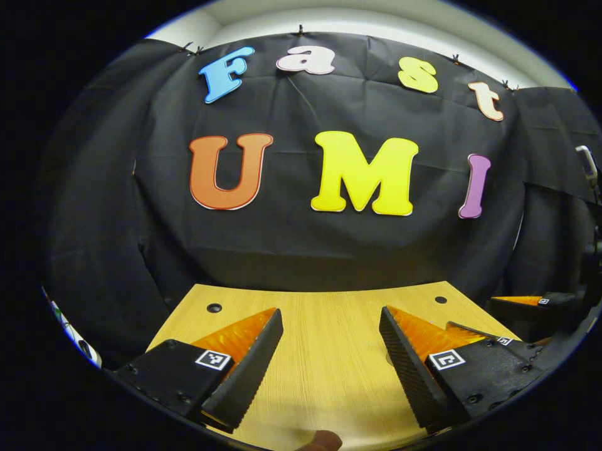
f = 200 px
Seen from the camera, point (374, 368) lies at a depth of 33.7 centimetres.
The scene depth at point (351, 186) is 51.7 centimetres.
The estimated depth of point (315, 213) from the camera is 54.3 centimetres.
